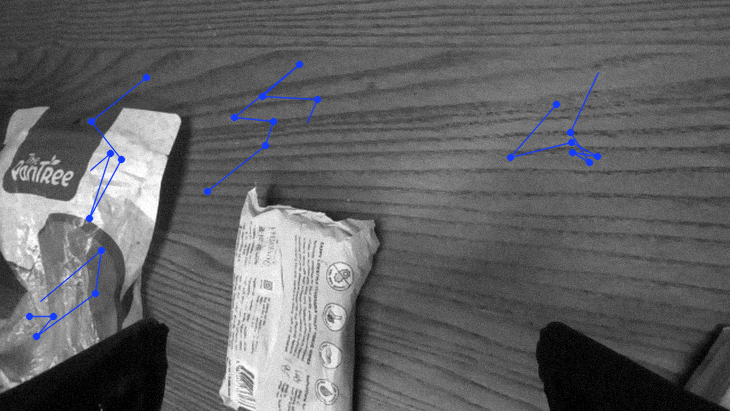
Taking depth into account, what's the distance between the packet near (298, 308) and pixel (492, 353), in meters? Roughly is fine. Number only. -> 0.09
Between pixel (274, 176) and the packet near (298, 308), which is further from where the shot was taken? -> pixel (274, 176)
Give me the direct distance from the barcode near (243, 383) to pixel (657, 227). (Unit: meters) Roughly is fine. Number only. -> 0.20
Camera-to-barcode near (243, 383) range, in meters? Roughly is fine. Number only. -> 0.19
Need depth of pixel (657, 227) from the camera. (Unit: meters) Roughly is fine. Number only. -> 0.15
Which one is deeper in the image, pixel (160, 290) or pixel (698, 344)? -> pixel (160, 290)
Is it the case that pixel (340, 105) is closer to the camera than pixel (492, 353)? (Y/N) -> N.
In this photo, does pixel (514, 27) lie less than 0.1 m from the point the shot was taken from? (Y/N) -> N.
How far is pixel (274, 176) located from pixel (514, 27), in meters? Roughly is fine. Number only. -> 0.14
